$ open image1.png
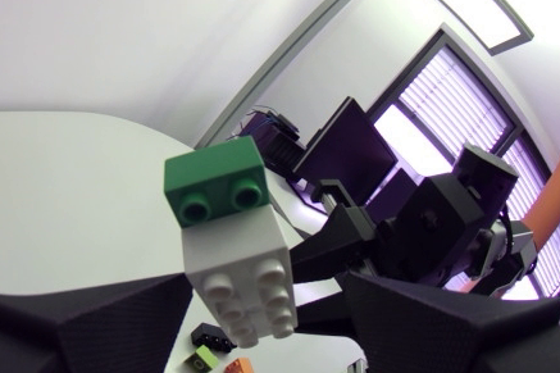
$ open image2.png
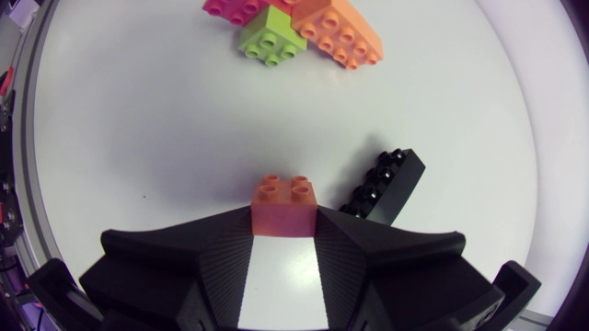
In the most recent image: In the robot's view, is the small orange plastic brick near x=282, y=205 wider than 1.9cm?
Yes
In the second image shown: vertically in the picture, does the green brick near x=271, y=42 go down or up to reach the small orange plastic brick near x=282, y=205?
Down
